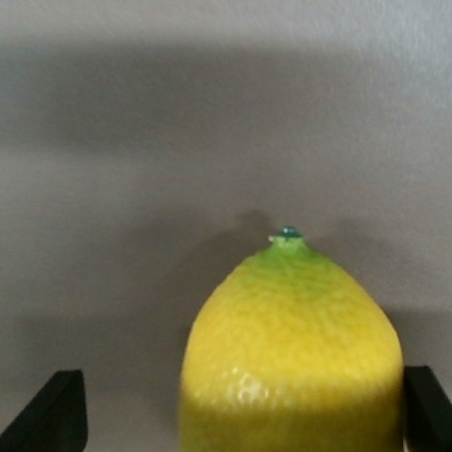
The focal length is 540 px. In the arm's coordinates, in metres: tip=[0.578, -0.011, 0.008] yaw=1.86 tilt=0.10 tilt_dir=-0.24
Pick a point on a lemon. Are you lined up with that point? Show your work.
Lemon: pixel (292, 387)
Going straight down, the gripper lands at: (245, 374)
Offset right in the picture ≈ 0.015 m
Offset up in the picture ≈ 0.023 m (as if seen from straight overhead; perspective puts the point's pixel below the landing spot)
Picture right, in the arm's axes = (cos(yaw), sin(yaw)) = (cos(1.86), sin(1.86)) = (-0.285, 0.958)
Picture up, in the arm's axes = (-sin(yaw), cos(yaw)) = (-0.958, -0.285)
Move = offset right * picture right + offset up * picture up = 0.015 * (-0.285, 0.958) + 0.023 * (-0.958, -0.285) = (-0.026, 0.008) m
New position = tip + move = (0.578, -0.011) + (-0.026, 0.008) = (0.552, -0.003) m
Length of the move = sqrt((-0.026)^2 + 0.008^2) = 0.027 m
Lined up (within 0.02 m)? 0.027 >= 0.02, so no
